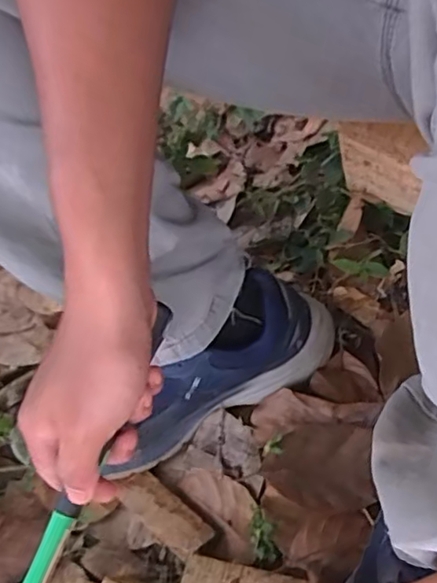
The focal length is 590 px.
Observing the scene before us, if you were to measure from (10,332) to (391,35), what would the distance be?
46.9cm

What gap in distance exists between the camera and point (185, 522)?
19.25 inches

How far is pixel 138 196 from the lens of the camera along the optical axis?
0.332 metres

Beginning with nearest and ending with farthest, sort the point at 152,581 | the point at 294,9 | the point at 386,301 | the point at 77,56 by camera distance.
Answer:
the point at 77,56 < the point at 294,9 < the point at 152,581 < the point at 386,301

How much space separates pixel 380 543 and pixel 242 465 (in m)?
0.164

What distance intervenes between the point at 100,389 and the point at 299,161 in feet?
1.440

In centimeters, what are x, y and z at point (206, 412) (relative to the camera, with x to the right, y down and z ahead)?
(-0.9, 11.1, 53.2)

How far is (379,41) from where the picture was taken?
1.255 ft

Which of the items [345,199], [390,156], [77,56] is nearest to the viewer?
[77,56]

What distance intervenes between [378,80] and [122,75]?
0.175 metres

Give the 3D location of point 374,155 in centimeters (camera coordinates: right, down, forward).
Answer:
(14.3, -11.9, 53.9)

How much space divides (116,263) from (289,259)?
337 mm

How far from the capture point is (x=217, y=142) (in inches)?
29.26

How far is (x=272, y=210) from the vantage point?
663 millimetres

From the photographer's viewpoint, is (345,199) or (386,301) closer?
(386,301)

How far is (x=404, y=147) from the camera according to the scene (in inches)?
19.87

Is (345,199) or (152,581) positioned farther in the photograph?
(345,199)

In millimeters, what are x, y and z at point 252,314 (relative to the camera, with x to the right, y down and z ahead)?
(31, 21, 490)

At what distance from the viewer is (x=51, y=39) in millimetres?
319

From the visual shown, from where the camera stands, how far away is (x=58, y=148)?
32.4cm

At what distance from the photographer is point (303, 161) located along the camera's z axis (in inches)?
26.42

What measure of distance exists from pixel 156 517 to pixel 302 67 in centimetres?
36.2

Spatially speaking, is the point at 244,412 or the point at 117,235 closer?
the point at 117,235
